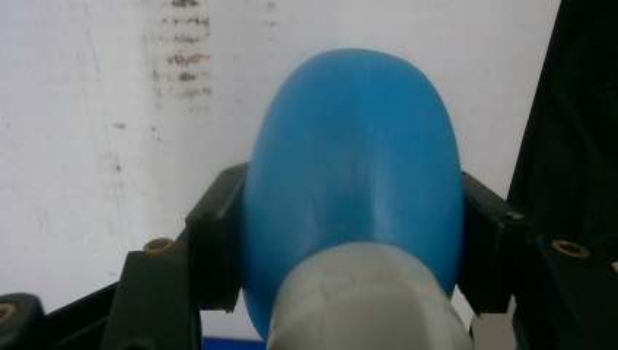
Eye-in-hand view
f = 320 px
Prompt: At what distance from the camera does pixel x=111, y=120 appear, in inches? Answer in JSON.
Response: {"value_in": 8.7}

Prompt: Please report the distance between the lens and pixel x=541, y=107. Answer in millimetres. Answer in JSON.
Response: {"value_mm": 350}

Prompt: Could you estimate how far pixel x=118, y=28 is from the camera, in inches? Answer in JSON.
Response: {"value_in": 8.0}

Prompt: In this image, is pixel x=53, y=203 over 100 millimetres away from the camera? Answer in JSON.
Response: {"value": true}

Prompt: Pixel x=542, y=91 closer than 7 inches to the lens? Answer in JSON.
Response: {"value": false}

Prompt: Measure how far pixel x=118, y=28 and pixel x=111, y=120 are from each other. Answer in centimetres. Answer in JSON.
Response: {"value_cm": 6.1}

